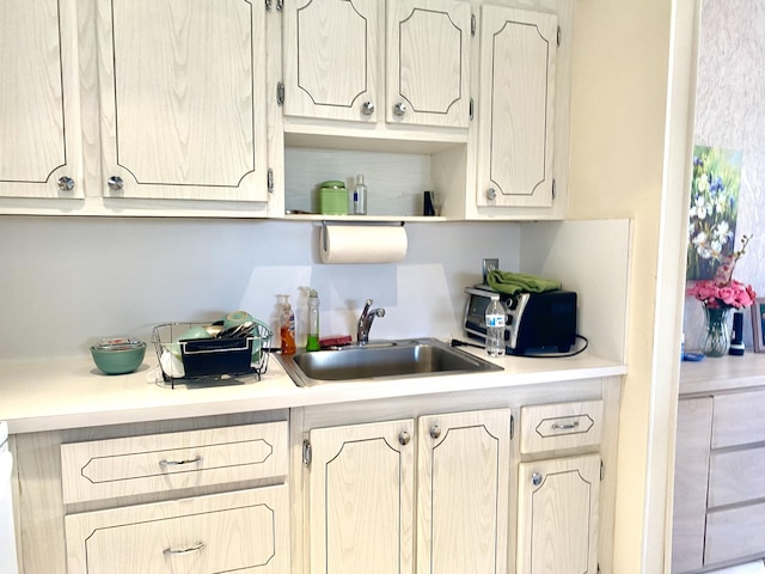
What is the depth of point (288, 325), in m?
1.976
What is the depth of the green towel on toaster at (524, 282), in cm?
199.5
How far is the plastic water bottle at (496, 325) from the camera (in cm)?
194.6
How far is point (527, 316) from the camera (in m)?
1.936
